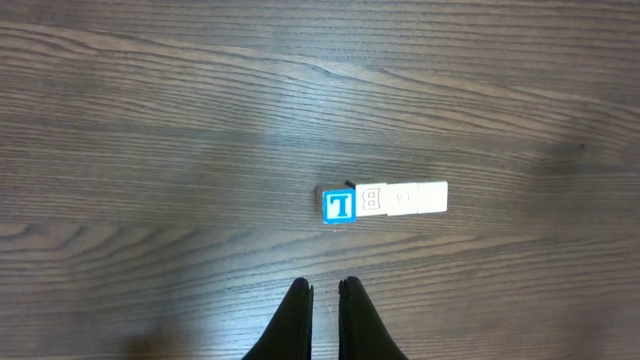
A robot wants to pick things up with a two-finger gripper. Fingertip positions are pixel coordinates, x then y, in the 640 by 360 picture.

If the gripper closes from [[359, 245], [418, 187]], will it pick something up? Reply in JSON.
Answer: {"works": false, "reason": "finger_hits_object"}

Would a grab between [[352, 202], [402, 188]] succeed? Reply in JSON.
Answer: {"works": false, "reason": "too_narrow"}

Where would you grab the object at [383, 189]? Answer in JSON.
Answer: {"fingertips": [[377, 168], [378, 221]]}

